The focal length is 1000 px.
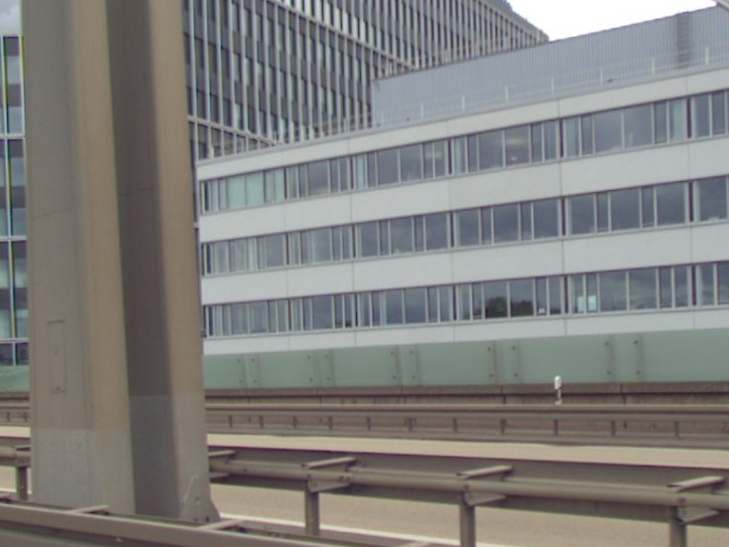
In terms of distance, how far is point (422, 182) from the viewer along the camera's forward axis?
5277 centimetres

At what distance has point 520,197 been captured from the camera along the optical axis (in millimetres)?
49789

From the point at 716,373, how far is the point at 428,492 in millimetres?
14510

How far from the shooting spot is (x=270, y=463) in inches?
271

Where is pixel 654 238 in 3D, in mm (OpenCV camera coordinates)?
(13169, -1463, 46198)

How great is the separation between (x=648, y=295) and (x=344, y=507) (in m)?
46.9

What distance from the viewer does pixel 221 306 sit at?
59918 millimetres

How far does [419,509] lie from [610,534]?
2.27 metres

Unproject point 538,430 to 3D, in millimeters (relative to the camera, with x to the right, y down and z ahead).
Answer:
(3813, 3332, 21735)

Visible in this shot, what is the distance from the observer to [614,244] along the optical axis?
47114mm

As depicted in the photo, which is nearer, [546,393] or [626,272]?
[546,393]

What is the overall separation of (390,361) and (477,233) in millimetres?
26708

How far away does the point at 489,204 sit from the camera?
5075 cm

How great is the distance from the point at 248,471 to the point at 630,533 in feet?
9.78

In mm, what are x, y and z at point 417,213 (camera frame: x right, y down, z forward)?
(2798, -2990, 52838)

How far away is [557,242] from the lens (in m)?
48.7

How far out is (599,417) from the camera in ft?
64.5

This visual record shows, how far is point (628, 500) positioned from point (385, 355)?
773 inches

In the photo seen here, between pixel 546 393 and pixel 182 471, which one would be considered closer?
pixel 182 471

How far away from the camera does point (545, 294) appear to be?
160ft

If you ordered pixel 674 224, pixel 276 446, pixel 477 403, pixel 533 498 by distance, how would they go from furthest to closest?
1. pixel 674 224
2. pixel 477 403
3. pixel 276 446
4. pixel 533 498

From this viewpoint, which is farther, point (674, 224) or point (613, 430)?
point (674, 224)

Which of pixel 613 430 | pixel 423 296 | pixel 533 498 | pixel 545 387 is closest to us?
pixel 533 498
